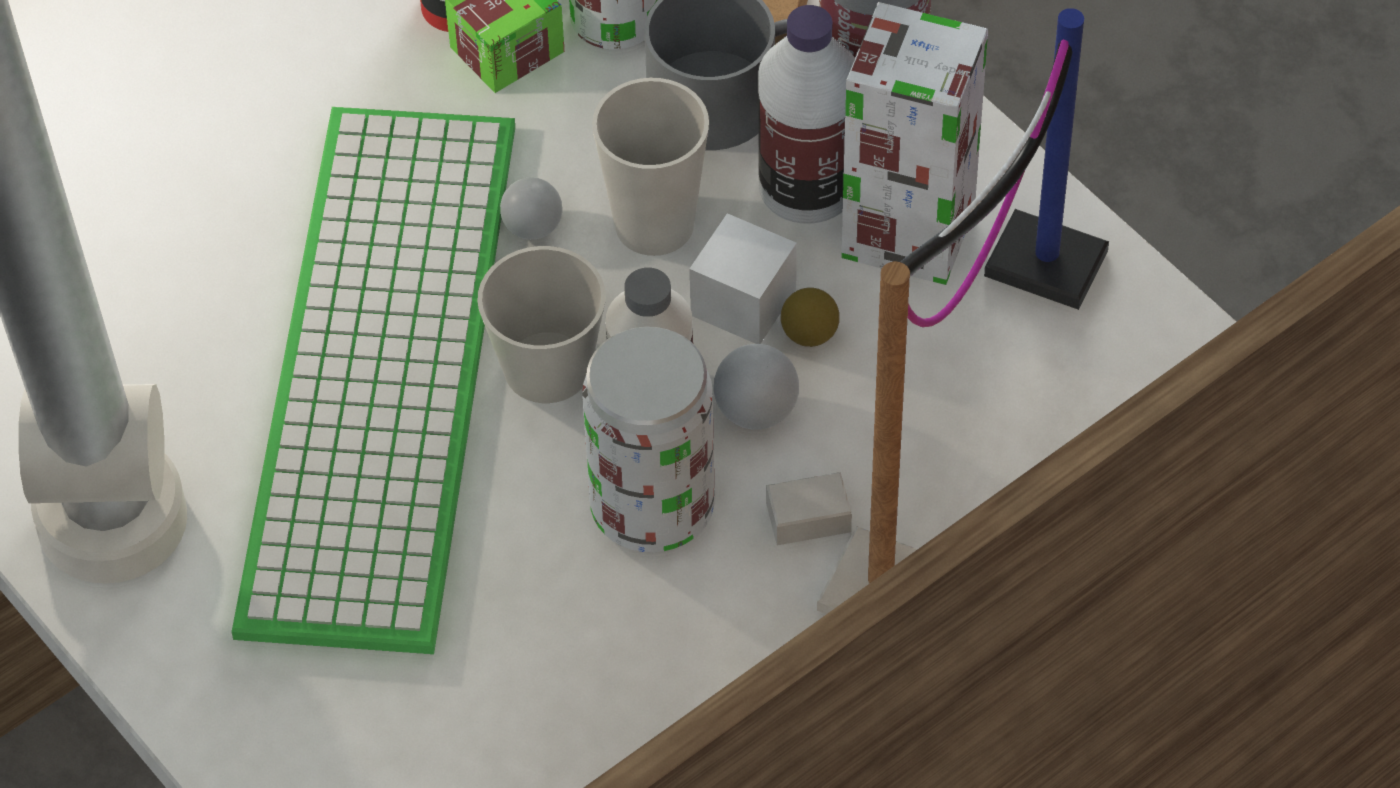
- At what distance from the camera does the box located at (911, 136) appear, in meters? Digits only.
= 2.46
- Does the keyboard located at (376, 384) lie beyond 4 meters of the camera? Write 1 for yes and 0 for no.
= 0
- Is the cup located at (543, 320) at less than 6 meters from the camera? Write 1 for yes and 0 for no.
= 1
